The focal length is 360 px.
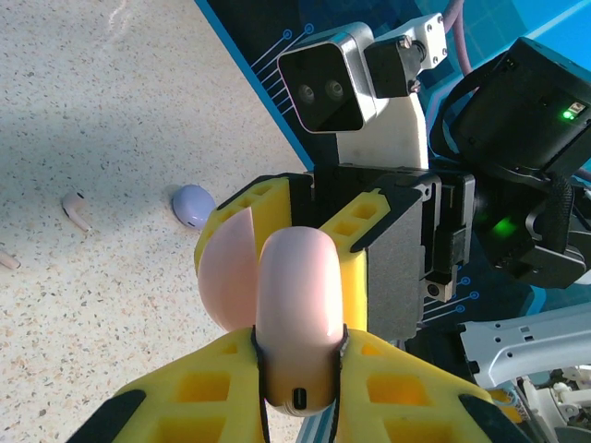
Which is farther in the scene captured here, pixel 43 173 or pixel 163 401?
pixel 43 173

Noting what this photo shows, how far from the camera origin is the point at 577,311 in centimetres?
38.2

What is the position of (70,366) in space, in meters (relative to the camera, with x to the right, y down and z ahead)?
(-0.147, 0.096, 0.233)

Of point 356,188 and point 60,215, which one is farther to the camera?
point 60,215

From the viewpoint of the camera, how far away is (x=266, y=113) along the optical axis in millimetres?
652

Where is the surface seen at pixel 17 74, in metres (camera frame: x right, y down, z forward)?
(-0.234, -0.123, 0.299)

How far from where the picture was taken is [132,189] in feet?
1.111

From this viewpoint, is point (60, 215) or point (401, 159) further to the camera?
point (60, 215)

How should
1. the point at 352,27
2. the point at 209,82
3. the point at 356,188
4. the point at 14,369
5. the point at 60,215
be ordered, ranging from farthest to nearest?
the point at 209,82 → the point at 60,215 → the point at 14,369 → the point at 356,188 → the point at 352,27

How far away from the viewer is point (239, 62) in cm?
68.5

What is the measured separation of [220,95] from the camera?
1.811 feet

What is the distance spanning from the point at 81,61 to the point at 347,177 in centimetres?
33.5

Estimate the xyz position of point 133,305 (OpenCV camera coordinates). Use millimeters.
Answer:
(-130, 67, 287)

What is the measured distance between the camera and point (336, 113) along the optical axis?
169 mm

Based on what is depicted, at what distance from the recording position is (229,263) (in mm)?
127

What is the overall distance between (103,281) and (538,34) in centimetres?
67.2

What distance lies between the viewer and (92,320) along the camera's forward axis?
257 mm

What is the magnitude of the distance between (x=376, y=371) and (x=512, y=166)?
0.173 metres

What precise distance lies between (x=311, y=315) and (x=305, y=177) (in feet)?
0.400

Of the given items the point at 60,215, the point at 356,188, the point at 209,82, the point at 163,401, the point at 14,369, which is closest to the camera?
the point at 163,401

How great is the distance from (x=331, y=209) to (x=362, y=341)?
0.114 meters

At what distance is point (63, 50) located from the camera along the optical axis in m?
0.349

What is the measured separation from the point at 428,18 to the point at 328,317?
0.145 metres
